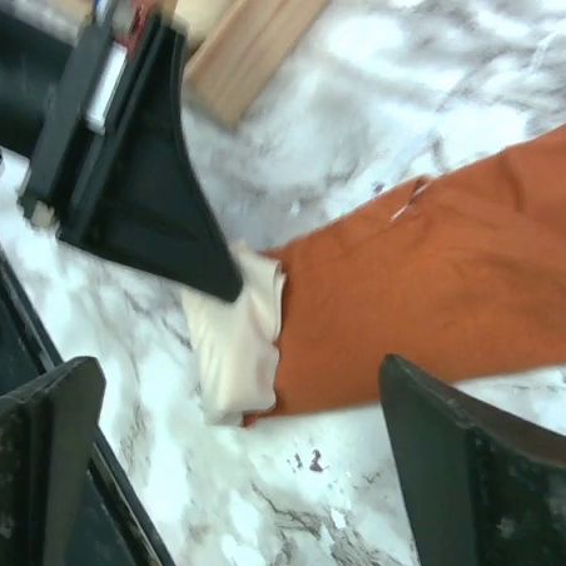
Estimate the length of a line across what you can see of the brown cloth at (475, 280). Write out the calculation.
Physical size ≈ 8.9 cm
Edge pixels: (434, 180), (513, 371)
Size in pixels = √((513 - 434)² + (371 - 180)²) = 207 px
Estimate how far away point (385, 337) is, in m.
0.215
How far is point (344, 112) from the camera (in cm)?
27.1
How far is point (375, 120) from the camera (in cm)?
25.9
